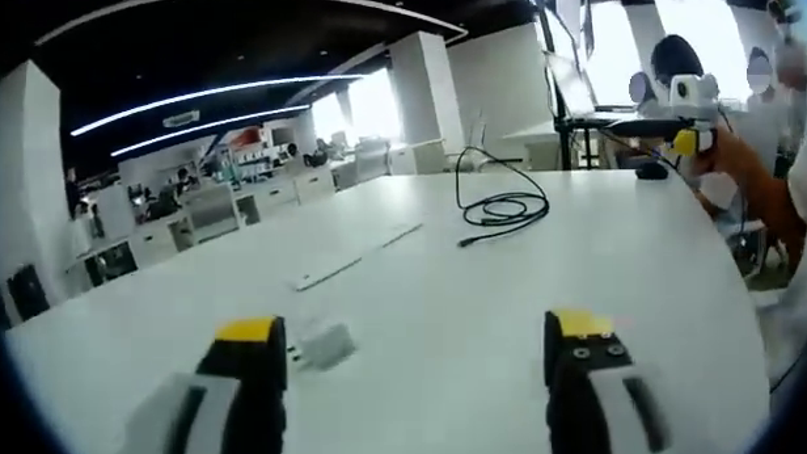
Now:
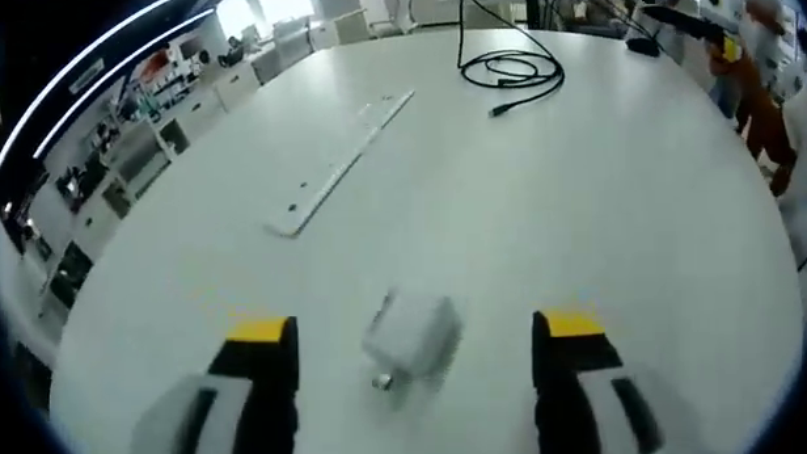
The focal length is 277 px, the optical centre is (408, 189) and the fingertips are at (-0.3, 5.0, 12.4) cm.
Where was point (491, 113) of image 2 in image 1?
[459, 244]
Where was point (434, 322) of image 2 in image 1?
[328, 333]
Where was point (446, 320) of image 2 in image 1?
[339, 336]
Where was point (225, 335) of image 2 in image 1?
[215, 335]
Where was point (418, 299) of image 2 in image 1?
[330, 319]
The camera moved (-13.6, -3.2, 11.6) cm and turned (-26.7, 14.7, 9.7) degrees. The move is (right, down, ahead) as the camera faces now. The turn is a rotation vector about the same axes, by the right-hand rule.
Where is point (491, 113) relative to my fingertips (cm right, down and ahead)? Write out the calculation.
In image 1: (459, 244)
Lens distortion: small
With the camera's turn undone = (459, 244) rotated by (26.7, -14.7, -9.7) degrees = (384, 109)
Parallax in x = 384 − 491 = -107 px
Pixels from centre = 384 − 408 = -24 px
Depth = (focal length × move right − pixels from centre × move ahead) ÷ parallax = (277 × (-13.6) − (-24) × 11.6) ÷ (-107) = (-3767.2 − (-278.4)) ÷ (-107) = -3488.8 ÷ (-107) = 32.6 cm
Right of the camera ≈ 10.4 cm
Down from the camera ≈ -9.5 cm
Offset = (right, down, depth) − fingertips = (10.4, -9.5, 32.6) − (-0.3, 5.0, 12.4) = (10.7, -14.5, 20.2) cm
Between the fingers? no
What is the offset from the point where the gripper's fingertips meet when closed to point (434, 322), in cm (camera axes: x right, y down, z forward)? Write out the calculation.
In image 1: (328, 333)
Lens distortion: significant, but it mostly cancels in the depth
With the camera's turn undone = (328, 333) rotated by (26.7, -14.7, -9.7) degrees = (274, 215)
Parallax in x = 274 − 434 = -160 px
Pixels from centre = 274 − 408 = -134 px
Depth = (focal length × move right − pixels from centre × move ahead) ÷ parallax = (277 × (-13.6) − (-134) × 11.6) ÷ (-160) = (-3767.2 − (-1554.4)) ÷ (-160) = -2212.8 ÷ (-160) = 13.8 cm
Right of the camera ≈ 1.4 cm
Down from the camera ≈ 7.2 cm
Offset = (right, down, depth) − fingertips = (1.4, 7.2, 13.8) − (-0.3, 5.0, 12.4) = (1.7, 2.2, 1.4) cm
Between the fingers? no
